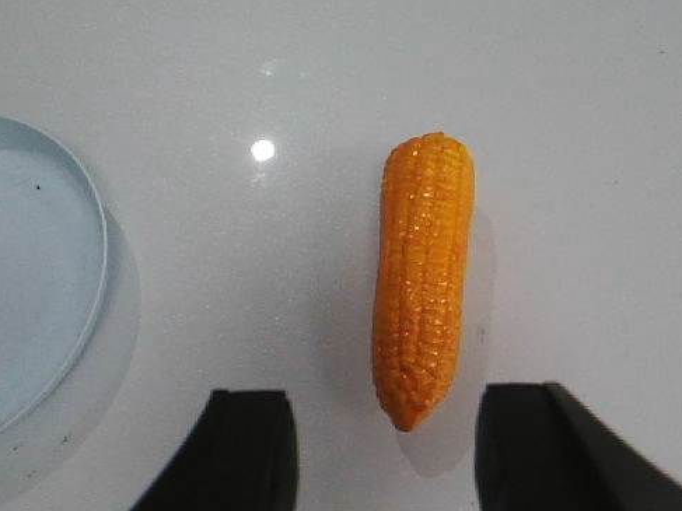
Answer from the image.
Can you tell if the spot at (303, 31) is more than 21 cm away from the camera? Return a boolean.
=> true
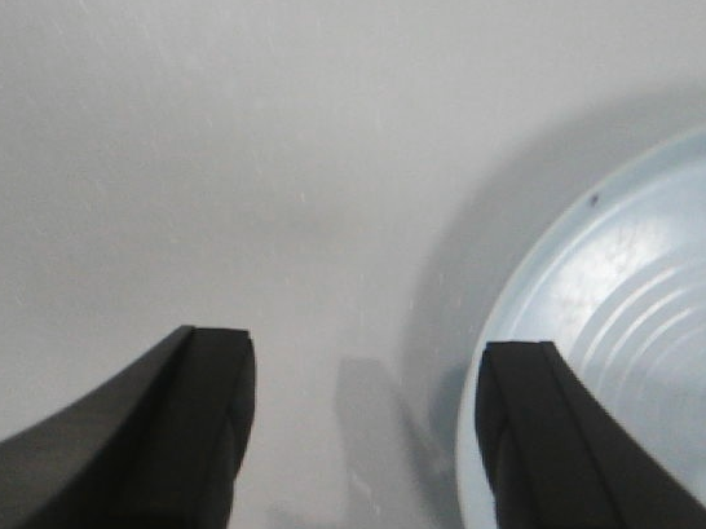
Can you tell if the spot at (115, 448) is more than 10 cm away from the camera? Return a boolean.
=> false
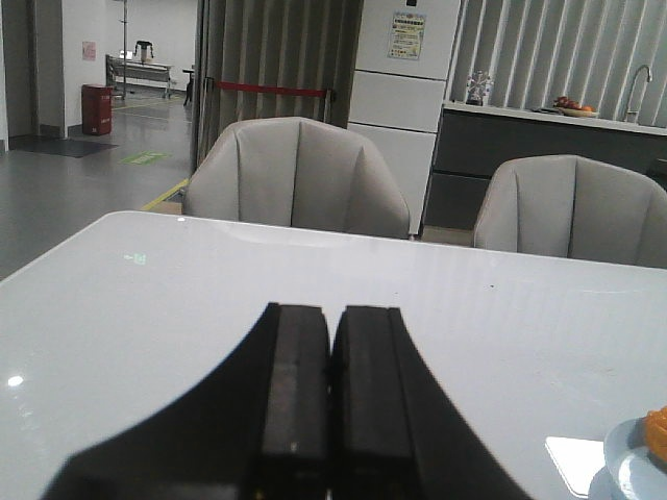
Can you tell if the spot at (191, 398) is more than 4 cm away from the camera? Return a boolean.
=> true
